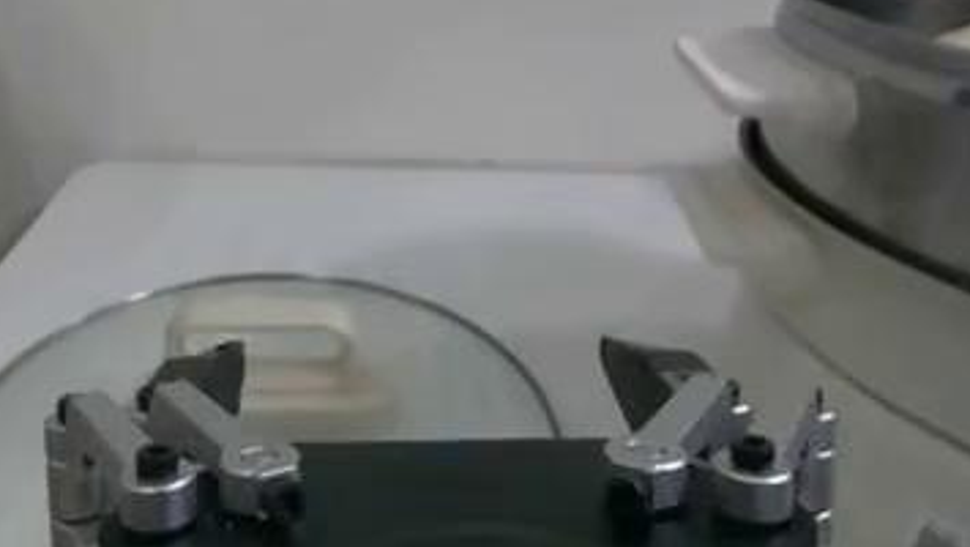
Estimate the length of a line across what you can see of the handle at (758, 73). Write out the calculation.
Physical span ~ 6.5 cm
Endpoints: (681, 61), (854, 89)
Apparent span = sqrt((854 - 681)**2 + (89 - 61)**2) = 175 px
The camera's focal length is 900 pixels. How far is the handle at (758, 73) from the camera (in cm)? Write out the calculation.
Depth = focal length * physical span / apparent span = 900 * 6.5 / 175 = 33.4 cm
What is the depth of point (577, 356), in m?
0.497
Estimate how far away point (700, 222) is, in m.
0.360
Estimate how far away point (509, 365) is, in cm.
48.5
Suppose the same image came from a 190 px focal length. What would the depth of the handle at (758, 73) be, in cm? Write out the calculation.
Depth = focal length * physical span / apparent span = 190 * 6.5 / 175 = 7.1 cm
